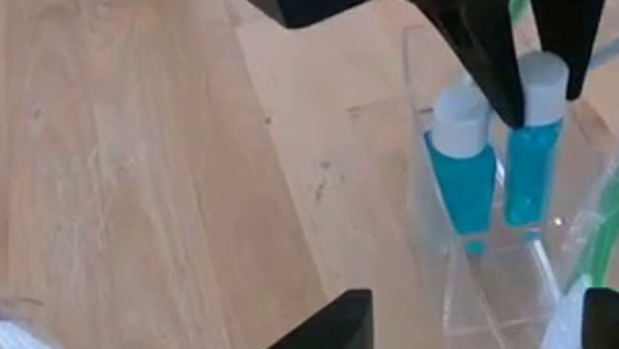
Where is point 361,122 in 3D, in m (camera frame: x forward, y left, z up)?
(0.387, -0.032, 0.030)

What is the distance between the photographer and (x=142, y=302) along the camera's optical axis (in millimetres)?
323

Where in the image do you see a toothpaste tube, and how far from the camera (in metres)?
(529, 154), 0.261 metres

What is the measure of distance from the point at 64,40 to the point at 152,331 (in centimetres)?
23.0

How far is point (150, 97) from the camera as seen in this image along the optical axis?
0.416m

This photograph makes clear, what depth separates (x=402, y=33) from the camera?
43.7 centimetres

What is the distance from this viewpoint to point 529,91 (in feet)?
0.789

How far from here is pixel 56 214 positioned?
363mm

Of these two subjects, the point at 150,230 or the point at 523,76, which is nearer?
the point at 523,76

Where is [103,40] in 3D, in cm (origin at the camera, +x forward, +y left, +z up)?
(45.5, 12.9, 8.6)

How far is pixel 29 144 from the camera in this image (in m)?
0.398

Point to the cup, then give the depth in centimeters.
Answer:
(503,272), 31.1 centimeters

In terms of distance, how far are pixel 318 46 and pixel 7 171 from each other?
193 millimetres

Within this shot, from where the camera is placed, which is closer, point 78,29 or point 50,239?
point 50,239

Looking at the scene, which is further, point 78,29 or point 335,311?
point 78,29

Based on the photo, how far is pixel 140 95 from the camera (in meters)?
0.418

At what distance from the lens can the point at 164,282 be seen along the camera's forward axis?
12.98 inches

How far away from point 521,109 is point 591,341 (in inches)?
6.42

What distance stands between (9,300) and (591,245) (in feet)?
0.863
